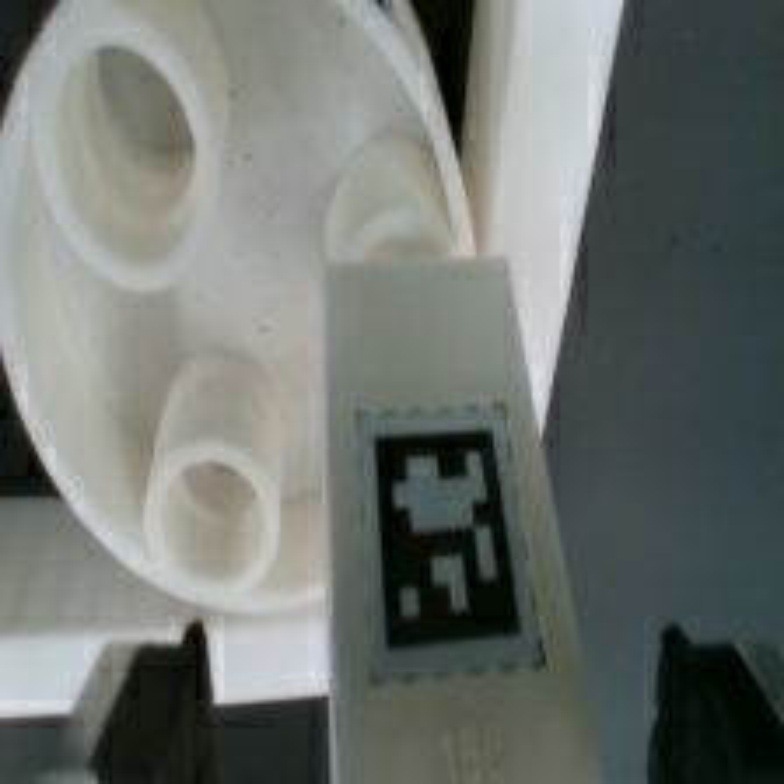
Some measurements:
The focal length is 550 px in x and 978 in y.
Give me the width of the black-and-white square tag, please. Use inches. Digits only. 0.9
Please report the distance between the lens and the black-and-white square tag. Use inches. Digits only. 3.3
